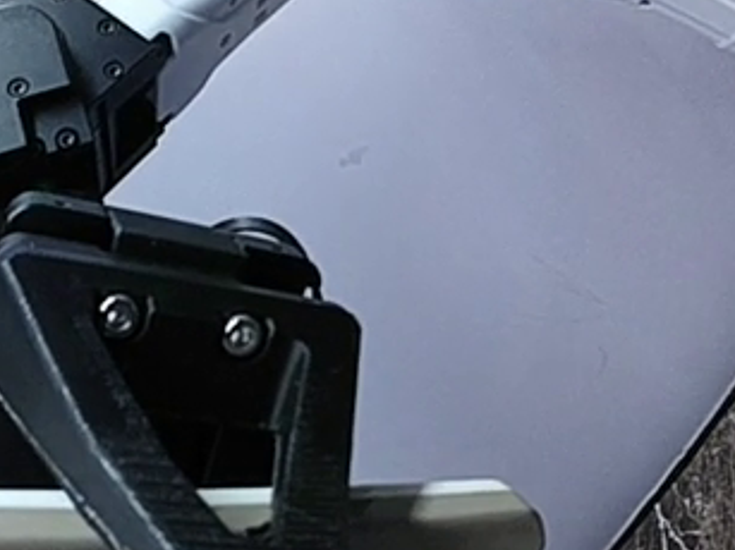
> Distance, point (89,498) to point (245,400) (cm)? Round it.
4 centimeters
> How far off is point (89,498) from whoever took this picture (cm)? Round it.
9 centimeters
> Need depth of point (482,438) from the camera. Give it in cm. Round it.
83 centimeters
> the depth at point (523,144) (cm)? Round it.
67 centimeters
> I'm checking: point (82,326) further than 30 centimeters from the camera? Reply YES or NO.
NO
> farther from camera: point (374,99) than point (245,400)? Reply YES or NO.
YES
